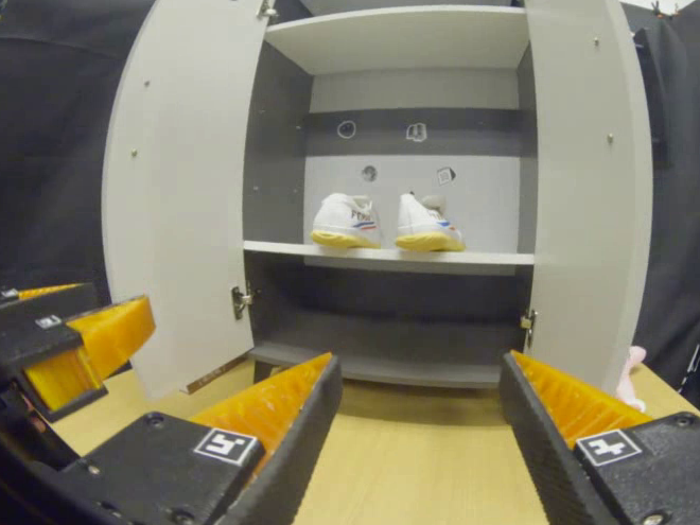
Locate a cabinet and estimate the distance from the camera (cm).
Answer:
x=404, y=36, 51.0 centimeters
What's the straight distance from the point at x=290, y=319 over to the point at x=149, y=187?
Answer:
44.3 centimeters.
